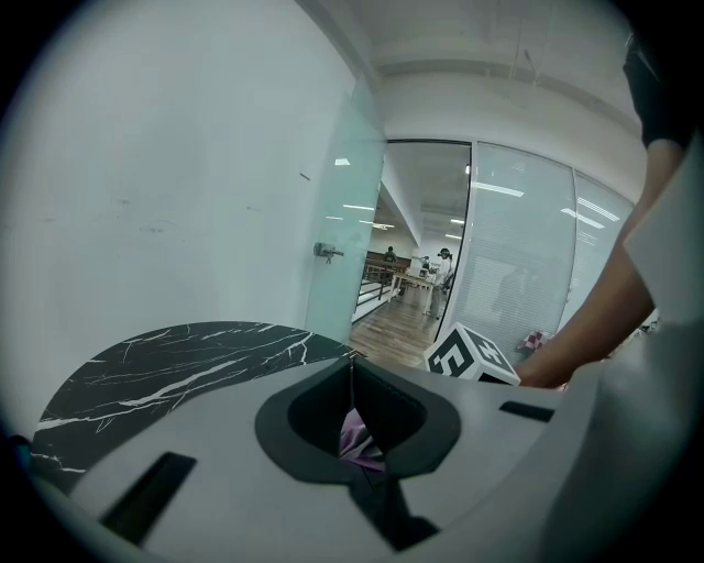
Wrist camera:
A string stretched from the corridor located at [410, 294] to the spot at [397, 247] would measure 123.9 centimetres.
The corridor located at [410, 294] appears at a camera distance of 385.3 centimetres.
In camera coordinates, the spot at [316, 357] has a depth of 43.6 centimetres.
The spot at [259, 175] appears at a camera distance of 61.6 centimetres.
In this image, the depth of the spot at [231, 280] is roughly 63.5 centimetres.
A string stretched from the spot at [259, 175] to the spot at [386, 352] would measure 235.0 centimetres.
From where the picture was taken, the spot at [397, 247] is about 331.5 centimetres away.
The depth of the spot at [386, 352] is 218.3 centimetres.
